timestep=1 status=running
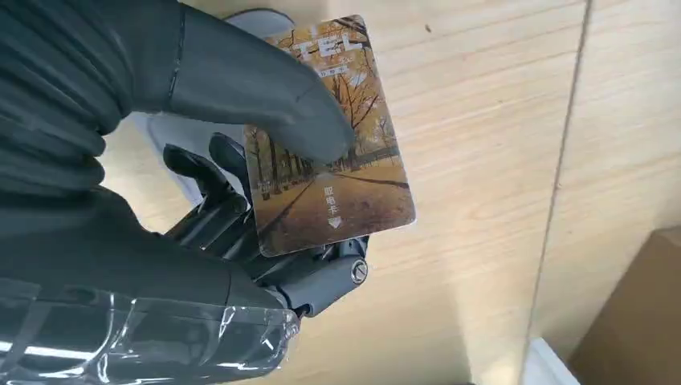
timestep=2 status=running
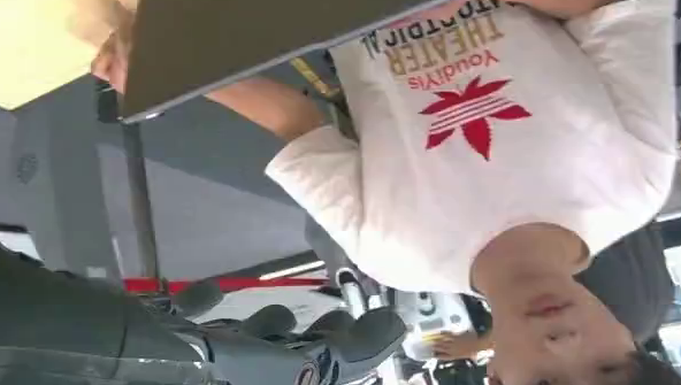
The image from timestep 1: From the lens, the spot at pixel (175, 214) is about 9 inches away.
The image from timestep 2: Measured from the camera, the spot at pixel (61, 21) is 21 inches away.
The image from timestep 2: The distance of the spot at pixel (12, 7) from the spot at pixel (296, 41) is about 17 inches.
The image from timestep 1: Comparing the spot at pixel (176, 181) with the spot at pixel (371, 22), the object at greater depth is the spot at pixel (176, 181).
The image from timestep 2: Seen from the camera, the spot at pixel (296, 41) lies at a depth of 10 inches.
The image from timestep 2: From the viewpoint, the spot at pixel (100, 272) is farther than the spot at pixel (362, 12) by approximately 46 inches.
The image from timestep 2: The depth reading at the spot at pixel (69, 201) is 56 inches.
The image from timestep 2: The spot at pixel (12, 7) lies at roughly 20 inches from the camera.
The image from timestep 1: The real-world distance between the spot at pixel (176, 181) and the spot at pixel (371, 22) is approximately 6 inches.
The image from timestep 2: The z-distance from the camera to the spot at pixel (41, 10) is 20 inches.
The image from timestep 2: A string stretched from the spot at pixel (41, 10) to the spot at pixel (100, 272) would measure 43 inches.
